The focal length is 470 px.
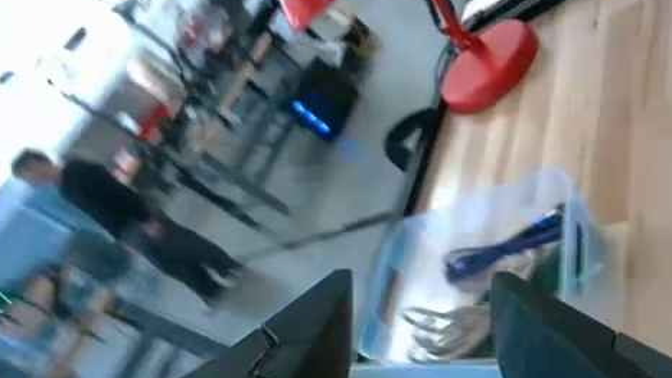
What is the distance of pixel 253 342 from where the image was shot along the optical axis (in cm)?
7.2

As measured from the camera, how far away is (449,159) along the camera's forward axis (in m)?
0.626

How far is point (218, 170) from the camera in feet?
13.456

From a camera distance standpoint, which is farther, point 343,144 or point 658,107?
point 343,144

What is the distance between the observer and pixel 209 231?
4002mm

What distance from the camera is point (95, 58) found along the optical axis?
406.2 cm

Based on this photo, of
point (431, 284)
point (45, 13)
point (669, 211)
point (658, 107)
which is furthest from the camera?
point (45, 13)

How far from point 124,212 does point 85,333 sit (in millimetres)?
945

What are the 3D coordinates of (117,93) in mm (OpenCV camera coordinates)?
(-1777, -778, 4077)

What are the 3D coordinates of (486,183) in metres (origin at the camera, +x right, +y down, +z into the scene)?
(0.174, -0.006, 0.527)

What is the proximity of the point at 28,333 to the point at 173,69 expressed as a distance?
2306 millimetres

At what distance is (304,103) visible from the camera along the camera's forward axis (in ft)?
13.586

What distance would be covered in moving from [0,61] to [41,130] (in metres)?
0.576

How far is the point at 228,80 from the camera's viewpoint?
432.7cm

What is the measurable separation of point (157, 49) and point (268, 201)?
62.45 inches

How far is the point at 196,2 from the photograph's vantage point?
4.383 meters

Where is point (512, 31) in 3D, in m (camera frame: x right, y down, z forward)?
(0.245, -0.218, 0.636)

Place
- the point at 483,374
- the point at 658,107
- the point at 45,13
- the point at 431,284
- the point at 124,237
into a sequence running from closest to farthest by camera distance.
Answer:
the point at 483,374 → the point at 658,107 → the point at 431,284 → the point at 124,237 → the point at 45,13

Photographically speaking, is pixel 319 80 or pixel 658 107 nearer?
pixel 658 107

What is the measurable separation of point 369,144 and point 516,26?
2.967 meters

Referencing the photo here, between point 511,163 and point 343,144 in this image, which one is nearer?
point 511,163

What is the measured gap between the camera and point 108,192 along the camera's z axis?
366.7 centimetres

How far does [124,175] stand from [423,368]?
3.959 metres
